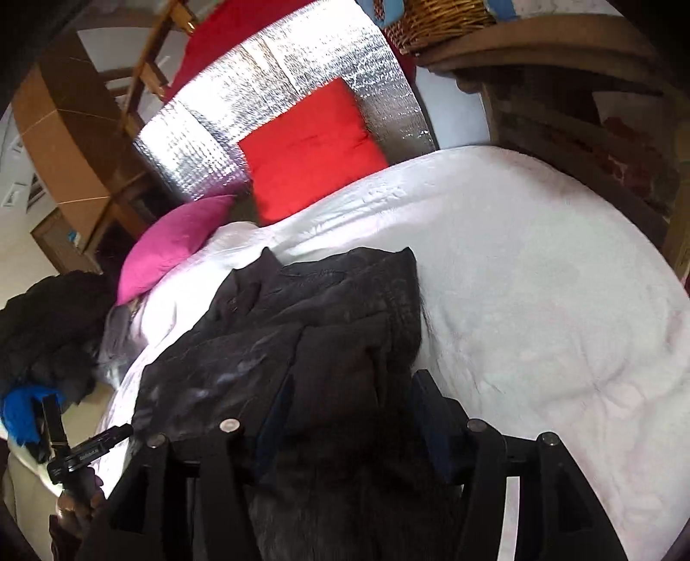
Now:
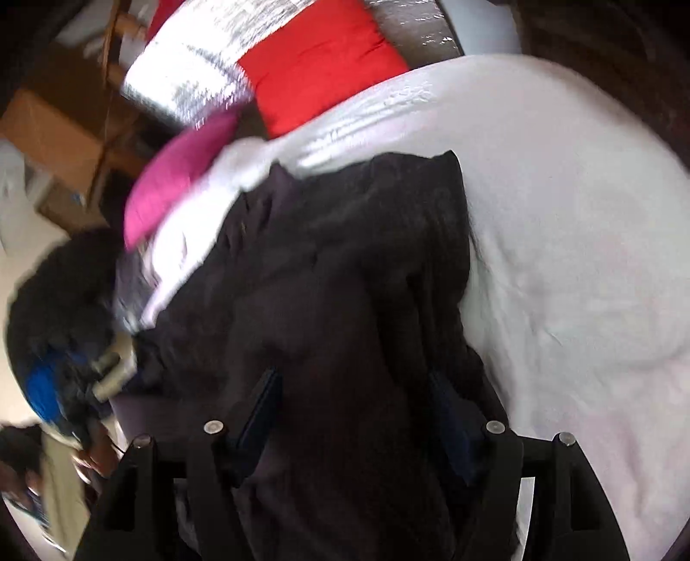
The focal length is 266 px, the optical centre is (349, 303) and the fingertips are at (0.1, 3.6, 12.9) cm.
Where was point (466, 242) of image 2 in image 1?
[418, 319]
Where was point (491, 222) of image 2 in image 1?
[440, 300]
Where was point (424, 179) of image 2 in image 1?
[386, 271]
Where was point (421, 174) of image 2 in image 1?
[384, 267]
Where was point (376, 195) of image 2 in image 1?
[349, 283]
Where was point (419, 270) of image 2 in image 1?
[381, 344]
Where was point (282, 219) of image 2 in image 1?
[270, 300]
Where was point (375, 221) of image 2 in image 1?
[345, 301]
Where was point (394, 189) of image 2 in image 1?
[363, 279]
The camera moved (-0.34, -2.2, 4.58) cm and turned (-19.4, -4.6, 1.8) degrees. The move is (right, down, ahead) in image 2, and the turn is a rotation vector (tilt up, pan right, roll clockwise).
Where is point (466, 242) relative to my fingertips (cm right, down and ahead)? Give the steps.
Match in image 1: (418, 319)
Lens distortion: too large to triangulate
Depth ≈ 16.4 cm
Right of the camera ≈ 8.0 cm
Down from the camera ≈ -4.1 cm
Offset = (right, down, depth) - fingertips = (8.0, -4.1, 16.4) - (0.1, 3.6, 12.9) = (7.9, -7.7, 3.5) cm
Between the fingers? no
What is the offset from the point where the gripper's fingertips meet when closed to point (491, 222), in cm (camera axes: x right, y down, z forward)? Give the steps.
Match in image 1: (440, 300)
Lens distortion: too large to triangulate
Depth ≈ 17.5 cm
Right of the camera ≈ 10.9 cm
Down from the camera ≈ -6.2 cm
Offset = (right, down, depth) - fingertips = (10.9, -6.2, 17.5) - (0.1, 3.6, 12.9) = (10.8, -9.8, 4.6) cm
Between the fingers? no
